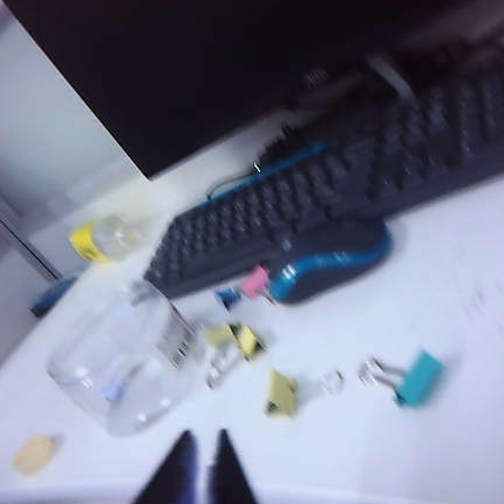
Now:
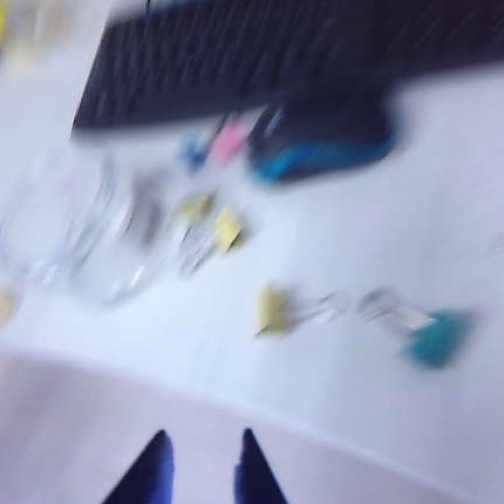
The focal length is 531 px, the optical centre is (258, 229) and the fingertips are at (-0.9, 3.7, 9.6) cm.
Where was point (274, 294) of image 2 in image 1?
[280, 375]
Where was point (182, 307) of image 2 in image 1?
[205, 411]
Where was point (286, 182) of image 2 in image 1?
[301, 297]
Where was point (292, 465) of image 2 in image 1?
out of view
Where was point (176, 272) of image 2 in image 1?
[204, 387]
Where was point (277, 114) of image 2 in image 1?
[290, 241]
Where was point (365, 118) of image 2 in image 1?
[360, 232]
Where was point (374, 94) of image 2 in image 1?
[372, 218]
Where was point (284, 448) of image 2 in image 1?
out of view
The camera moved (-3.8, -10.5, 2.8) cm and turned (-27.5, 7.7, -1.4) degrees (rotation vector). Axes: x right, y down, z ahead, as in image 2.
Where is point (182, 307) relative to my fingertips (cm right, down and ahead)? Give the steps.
Match in image 1: (205, 411)
Lens distortion: small
With the camera's turn undone = (205, 411) rotated by (27.5, -7.7, 1.4) degrees = (133, 147)
Parallax in y = 147 - 307 = -160 px
Pixels from centre = 147 - 229 = -82 px
Depth = (focal length * move down - pixels from centre * move ahead) / parallax = (531 * (-10.5) - (-82) * 2.8) / (-160) = (-5575.5 - (-229.6)) / (-160) = -5345.9 / (-160) = 33.4 cm
Right of the camera = (x - centre x) * depth / focal length = (182 - 258) * 33.4 / 531 = -4.8 cm
Down from the camera = (y - centre y) * depth / focal length = (307 - 229) * 33.4 / 531 = 4.9 cm
From the fingertips = (right, down, depth) - fingertips = (-4.8, 4.9, 33.4) - (-0.9, 3.7, 9.6) = (-3.9, 1.2, 23.8) cm
Would closing now pinch that exact spot? no
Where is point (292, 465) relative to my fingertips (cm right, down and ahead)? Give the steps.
Match in image 1: out of view, so can't triangulate
Depth: about 30.7 cm
Right of the camera = (x - centre x) * depth / focal length = (292 - 258) * 30.7 / 531 = 2.0 cm
Down from the camera = (y - centre y) * depth / focal length = (465 - 229) * 30.7 / 531 = 13.6 cm
From the fingertips = (right, down, depth) - fingertips = (2.0, 13.6, 30.7) - (-0.9, 3.7, 9.6) = (2.9, 9.9, 21.1) cm
Would closing now pinch that exact spot? no
